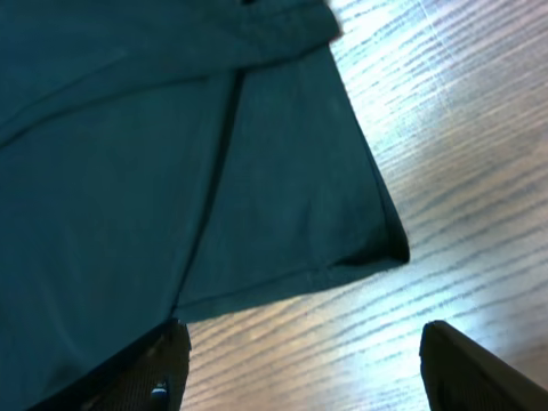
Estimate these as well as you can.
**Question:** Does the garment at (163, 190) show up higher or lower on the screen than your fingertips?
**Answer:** higher

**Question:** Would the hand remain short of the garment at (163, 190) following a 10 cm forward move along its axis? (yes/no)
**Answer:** yes

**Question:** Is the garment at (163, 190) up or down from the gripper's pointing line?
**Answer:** down

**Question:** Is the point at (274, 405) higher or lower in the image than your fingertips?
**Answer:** lower

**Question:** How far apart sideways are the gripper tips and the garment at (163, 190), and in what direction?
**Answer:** left by 9.4 cm

